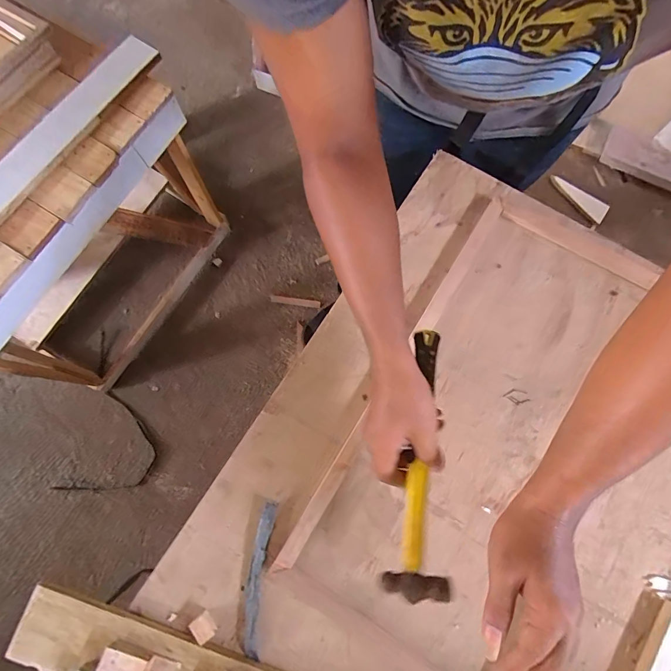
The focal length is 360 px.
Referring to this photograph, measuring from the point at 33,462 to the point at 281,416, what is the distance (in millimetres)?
1157

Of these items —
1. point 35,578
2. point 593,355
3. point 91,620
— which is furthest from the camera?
point 35,578

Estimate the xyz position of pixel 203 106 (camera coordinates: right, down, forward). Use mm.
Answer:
(-527, -913, 1453)

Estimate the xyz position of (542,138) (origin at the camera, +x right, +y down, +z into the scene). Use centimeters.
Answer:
(31.1, -29.5, 54.6)

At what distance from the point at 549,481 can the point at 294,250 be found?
120.3 cm

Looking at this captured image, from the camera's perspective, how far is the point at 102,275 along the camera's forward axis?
1298 mm

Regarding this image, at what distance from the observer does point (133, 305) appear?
4.562 feet

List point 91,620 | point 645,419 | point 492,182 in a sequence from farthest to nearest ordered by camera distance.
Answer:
1. point 492,182
2. point 91,620
3. point 645,419

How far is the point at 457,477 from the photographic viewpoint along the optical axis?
1.624 feet

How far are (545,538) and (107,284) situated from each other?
1.453 m

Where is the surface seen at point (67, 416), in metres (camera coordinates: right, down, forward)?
(-0.910, 0.274, 1.239)

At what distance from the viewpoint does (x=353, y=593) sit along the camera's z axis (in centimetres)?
46.4

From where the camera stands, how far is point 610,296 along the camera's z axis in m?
0.550

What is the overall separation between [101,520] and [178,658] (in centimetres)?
97.2

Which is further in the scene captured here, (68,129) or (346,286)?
(68,129)

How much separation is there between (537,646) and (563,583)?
0.053m

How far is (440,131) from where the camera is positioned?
59.8 cm

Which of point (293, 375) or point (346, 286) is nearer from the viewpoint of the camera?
point (346, 286)

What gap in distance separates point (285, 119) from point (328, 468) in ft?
4.682

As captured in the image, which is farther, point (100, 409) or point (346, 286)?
point (100, 409)

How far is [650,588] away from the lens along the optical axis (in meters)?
0.468

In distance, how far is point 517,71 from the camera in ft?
0.958

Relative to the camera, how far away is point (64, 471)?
1.195 metres
